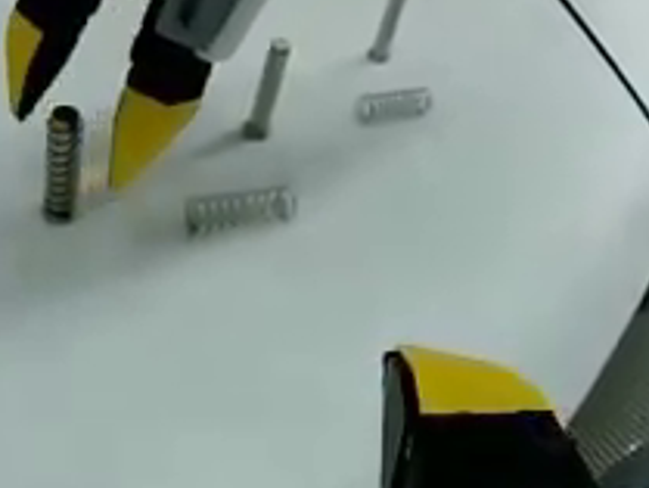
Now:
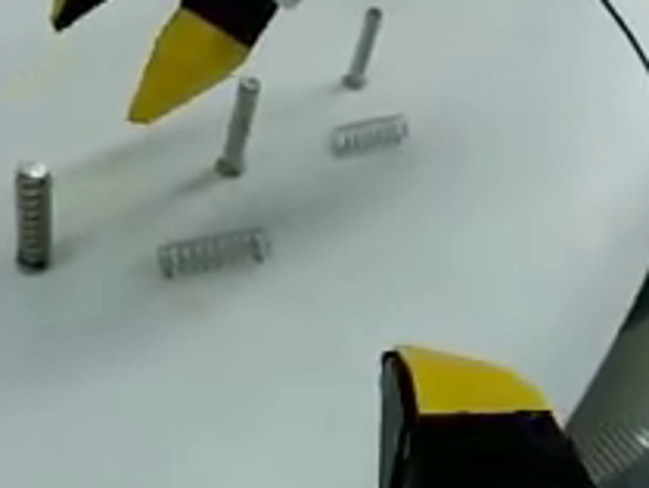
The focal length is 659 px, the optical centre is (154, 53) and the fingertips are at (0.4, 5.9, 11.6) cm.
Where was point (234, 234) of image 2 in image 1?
[260, 192]
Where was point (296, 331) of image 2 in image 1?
[313, 297]
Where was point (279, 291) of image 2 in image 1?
[301, 253]
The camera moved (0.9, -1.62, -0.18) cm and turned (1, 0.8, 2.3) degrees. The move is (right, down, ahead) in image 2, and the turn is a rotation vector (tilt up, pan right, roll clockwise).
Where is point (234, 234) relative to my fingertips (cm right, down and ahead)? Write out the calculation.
Match in image 1: (260, 192)
Lens distortion: too large to triangulate
Depth ≈ 31.5 cm
Right of the camera ≈ 4.0 cm
Down from the camera ≈ 8.9 cm
Offset = (right, down, depth) − fingertips = (4.0, 8.9, 31.5) − (0.4, 5.9, 11.6) = (3.6, 3.0, 19.9) cm
Would the fingertips close on that exact spot? no
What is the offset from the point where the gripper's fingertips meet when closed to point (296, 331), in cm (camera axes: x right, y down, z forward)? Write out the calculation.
Match in image 1: (313, 297)
Lens distortion: too large to triangulate
Depth ≈ 27.1 cm
Right of the camera ≈ 6.4 cm
Down from the camera ≈ 12.4 cm
Offset = (right, down, depth) − fingertips = (6.4, 12.4, 27.1) − (0.4, 5.9, 11.6) = (6.0, 6.5, 15.5) cm
Would the fingertips close on that exact spot? no
